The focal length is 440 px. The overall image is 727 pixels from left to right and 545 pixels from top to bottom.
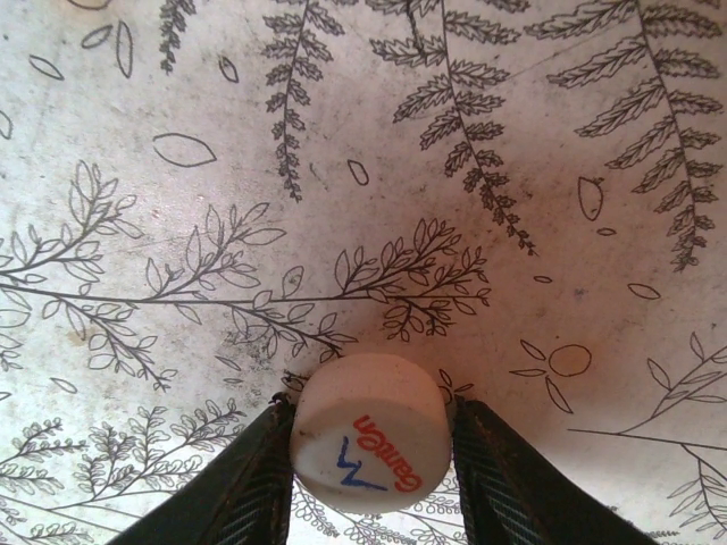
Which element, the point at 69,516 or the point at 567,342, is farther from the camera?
the point at 69,516

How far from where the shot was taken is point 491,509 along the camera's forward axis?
76 mm

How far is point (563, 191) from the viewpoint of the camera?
0.07 m

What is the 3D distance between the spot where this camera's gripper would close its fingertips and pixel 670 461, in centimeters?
6.8

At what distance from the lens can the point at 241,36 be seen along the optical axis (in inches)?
2.62

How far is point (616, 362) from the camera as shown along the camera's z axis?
0.291 feet

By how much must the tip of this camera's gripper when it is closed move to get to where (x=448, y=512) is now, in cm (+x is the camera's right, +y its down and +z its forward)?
(1.8, 2.6, 1.2)

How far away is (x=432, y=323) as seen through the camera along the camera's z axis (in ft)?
0.28

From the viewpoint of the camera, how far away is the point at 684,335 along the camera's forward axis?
0.09 meters

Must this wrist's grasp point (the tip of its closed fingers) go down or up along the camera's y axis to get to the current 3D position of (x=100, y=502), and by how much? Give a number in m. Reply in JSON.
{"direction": "down", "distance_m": 0.024}

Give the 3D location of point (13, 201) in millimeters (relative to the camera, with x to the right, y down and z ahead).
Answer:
(-63, -13, 78)

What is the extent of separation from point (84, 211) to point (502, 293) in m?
0.08

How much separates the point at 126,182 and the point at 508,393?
3.30 inches

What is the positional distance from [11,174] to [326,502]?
0.09 meters

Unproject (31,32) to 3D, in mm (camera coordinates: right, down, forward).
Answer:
(-51, -37, 67)

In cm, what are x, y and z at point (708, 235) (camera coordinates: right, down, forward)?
(6.1, -0.7, 7.7)

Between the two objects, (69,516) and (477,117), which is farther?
(69,516)

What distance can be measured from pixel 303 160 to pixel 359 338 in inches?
1.41

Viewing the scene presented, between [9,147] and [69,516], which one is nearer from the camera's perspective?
[9,147]

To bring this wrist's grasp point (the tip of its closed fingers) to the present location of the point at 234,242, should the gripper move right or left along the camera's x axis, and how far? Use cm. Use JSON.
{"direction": "left", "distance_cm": 2.6}

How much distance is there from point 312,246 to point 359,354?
0.02 m

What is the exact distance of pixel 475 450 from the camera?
7.8 cm

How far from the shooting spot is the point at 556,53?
6.6 centimetres

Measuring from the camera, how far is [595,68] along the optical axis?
67mm
